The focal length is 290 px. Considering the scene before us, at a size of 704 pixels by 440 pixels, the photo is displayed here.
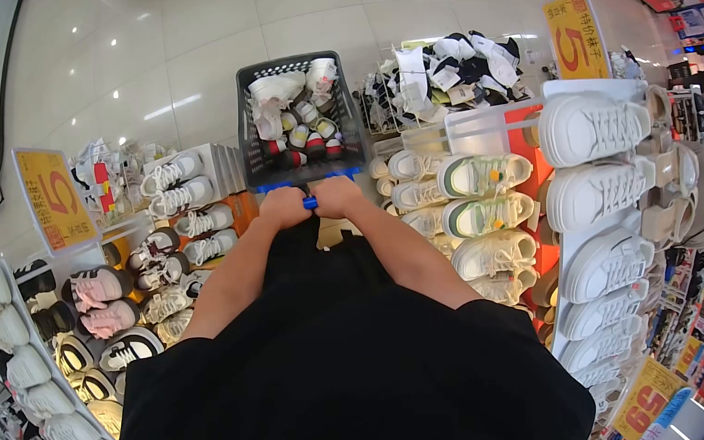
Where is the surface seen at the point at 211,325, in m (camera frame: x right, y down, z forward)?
(-0.162, 0.126, 0.289)

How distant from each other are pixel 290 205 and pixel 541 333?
31.67 inches

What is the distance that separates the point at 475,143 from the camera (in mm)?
641

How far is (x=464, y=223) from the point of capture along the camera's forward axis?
60.3 centimetres

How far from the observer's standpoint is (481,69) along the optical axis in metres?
0.814

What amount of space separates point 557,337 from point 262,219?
0.615 metres

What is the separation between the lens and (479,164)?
22.56 inches

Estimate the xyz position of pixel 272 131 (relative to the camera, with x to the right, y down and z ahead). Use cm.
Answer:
(-30.1, -34.0, 102.8)

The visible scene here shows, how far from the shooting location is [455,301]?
32.4 cm

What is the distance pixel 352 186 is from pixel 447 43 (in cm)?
61.5

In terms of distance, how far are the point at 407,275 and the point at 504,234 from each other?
0.384 m

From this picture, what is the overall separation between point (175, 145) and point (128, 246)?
0.680 meters

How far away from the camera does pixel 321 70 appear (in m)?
0.894

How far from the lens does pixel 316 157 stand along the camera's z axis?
45.86 inches

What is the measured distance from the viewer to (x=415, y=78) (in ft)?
2.362

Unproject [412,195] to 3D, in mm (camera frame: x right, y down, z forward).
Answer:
(195, -78, 902)

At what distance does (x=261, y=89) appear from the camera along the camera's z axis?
0.902 metres
